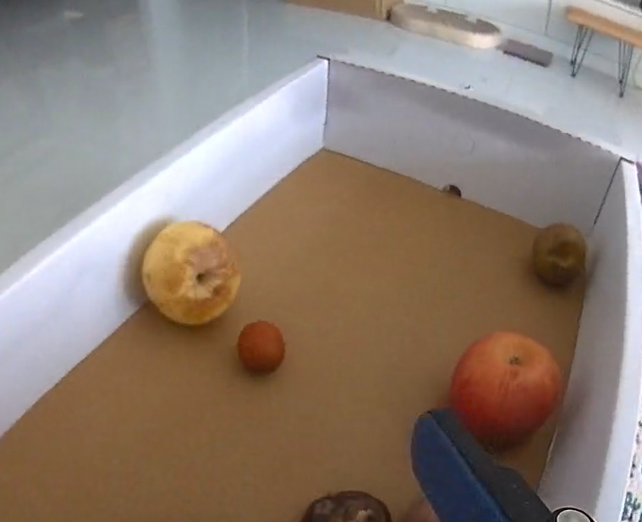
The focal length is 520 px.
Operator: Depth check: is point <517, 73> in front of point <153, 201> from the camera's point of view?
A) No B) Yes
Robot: A
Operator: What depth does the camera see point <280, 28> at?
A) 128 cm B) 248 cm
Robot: B
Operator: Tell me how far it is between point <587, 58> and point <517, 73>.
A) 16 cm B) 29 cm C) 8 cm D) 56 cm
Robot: D
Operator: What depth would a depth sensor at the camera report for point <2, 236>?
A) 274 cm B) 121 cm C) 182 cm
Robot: B
